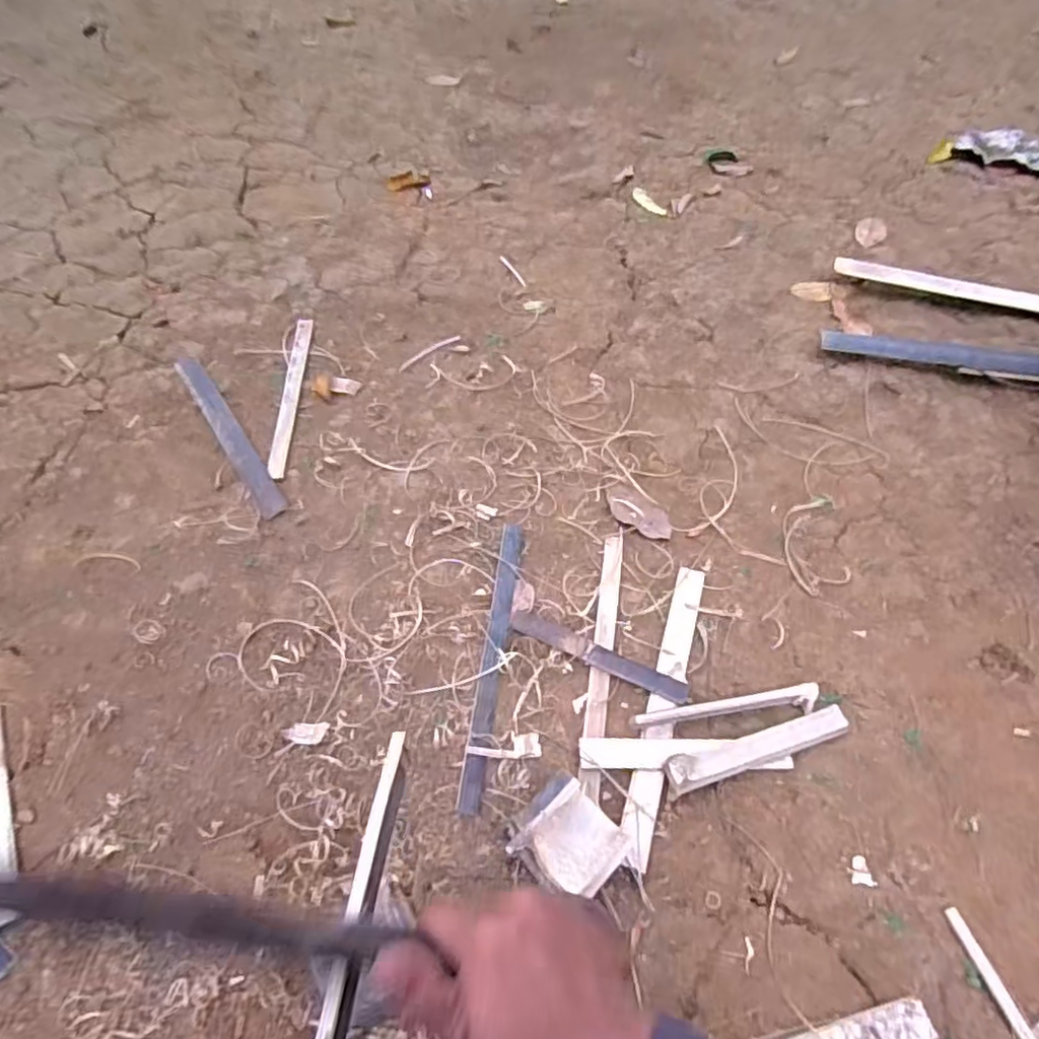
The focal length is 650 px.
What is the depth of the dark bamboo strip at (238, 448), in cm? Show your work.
Edges: (186, 357), (277, 516)
Real span ≈ 25.7 cm
Span in pixels = √((277 - 186)² + (516 - 357)²) = 183 px
Depth = focal length × real span / span in pixels = 650 × 25.7 / 183 = 91.3 cm
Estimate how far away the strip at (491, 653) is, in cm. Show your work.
Edges: (516, 525), (467, 815)
Real span ≈ 33.4 cm
Span in pixels = √((516 - 467)² + (815 - 525)²) = 294 px
Depth = focal length × real span / span in pixels = 650 × 33.4 / 294 = 73.8 cm
